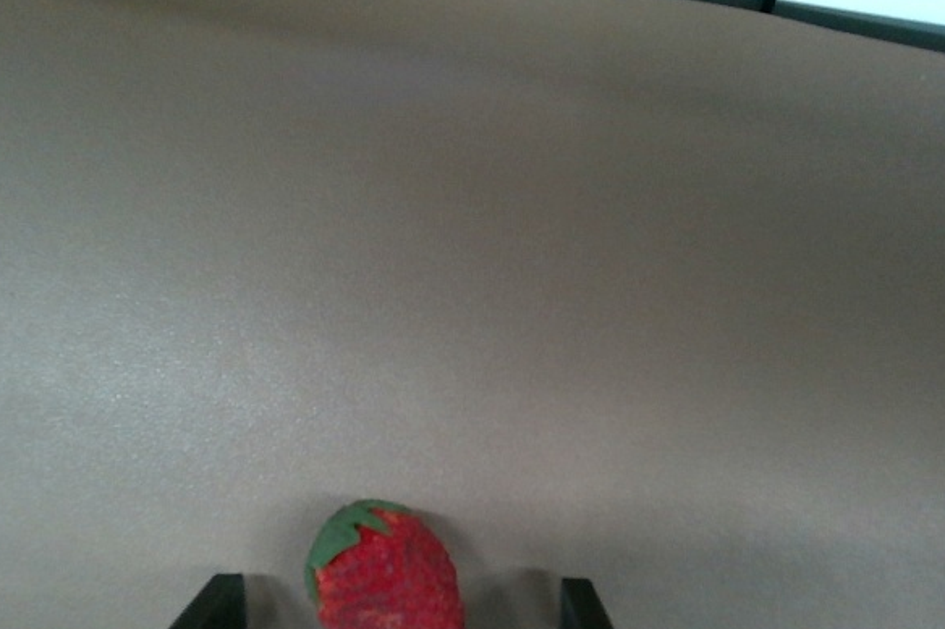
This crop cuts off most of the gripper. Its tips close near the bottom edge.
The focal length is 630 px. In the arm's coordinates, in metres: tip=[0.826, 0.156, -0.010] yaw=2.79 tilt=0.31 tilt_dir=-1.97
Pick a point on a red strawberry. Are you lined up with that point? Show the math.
Red strawberry: pixel (377, 571)
Going straight down, the gripper lands at: (407, 598)
Gap right in the image ≈ -0.005 m
Gap up in the image ≈ 0.010 m
Image right, in the arm's axes = (cos(yaw), sin(yaw)) = (cos(2.79), sin(2.79)) = (-0.939, 0.344)
Image up, in the arm's axes = (-sin(yaw), cos(yaw)) = (-0.344, -0.939)
Move = gap right * image right + gap up * image up = -0.005 * (-0.939, 0.344) + 0.010 * (-0.344, -0.939) = (0.001, -0.011) m
New position = tip + move = (0.826, 0.156) + (0.001, -0.011) = (0.827, 0.145) m
Distance to move = sqrt(0.001^2 + (-0.011)^2) = 0.011 m
Lined up (within 0.02 m)? 0.011 < 0.02, so yes
